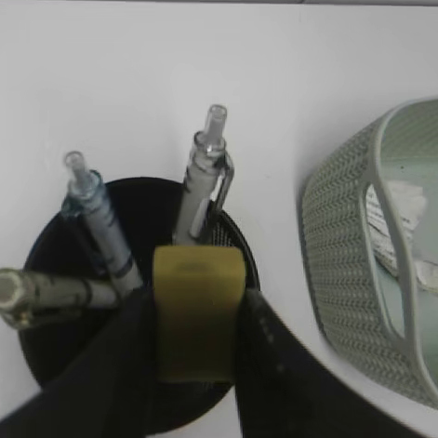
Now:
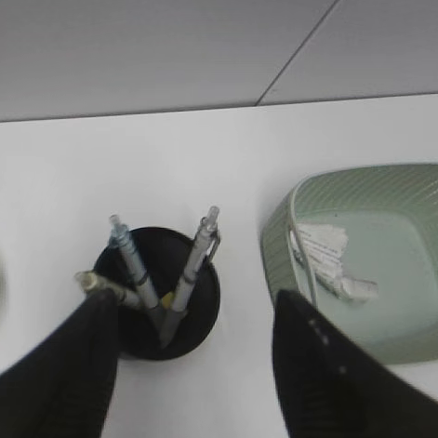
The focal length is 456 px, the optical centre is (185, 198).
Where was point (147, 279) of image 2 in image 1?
[132, 267]
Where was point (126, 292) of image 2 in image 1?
[91, 290]
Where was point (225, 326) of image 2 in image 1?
hidden
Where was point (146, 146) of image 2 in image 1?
[139, 50]
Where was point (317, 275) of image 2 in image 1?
[379, 255]
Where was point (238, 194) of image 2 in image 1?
[270, 131]
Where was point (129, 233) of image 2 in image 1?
[104, 189]
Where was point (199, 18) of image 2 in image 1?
out of view
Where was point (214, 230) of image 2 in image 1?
moved
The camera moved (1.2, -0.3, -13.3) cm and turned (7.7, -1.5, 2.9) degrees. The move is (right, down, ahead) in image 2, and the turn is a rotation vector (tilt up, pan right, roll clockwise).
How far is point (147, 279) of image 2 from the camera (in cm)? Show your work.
Same point in image 1: (132, 267)
Lens distortion: small
With the camera's turn undone = (132, 267) rotated by (-7.7, 1.5, -2.9) degrees = (148, 333)
Disparity in y = 333 - 279 = 54 px
Pixels from centre = 333 - 198 = 135 px
Depth = (focal length * move down - pixels from centre * move ahead) / disparity = (456 * (-0.3) - 135 * (-13.3)) / 54 = (-136.8 - (-1795.5)) / 54 = 1658.7 / 54 = 30.7 cm
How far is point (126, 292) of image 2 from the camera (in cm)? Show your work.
Same point in image 1: (91, 290)
Lens distortion: small
With the camera's turn undone = (91, 290) rotated by (-7.7, 1.5, -2.9) degrees = (107, 360)
Disparity in y = 360 - 292 = 68 px
Pixels from centre = 360 - 198 = 162 px
Depth = (focal length * move down - pixels from centre * move ahead) / disparity = (456 * (-0.3) - 162 * (-13.3)) / 68 = (-136.8 - (-2154.6)) / 68 = 2017.8 / 68 = 29.7 cm
